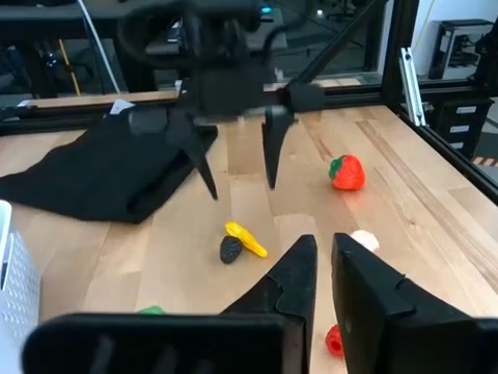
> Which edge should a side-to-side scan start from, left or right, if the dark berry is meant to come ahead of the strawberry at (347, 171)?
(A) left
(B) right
A
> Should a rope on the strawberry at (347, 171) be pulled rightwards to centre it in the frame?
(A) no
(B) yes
A
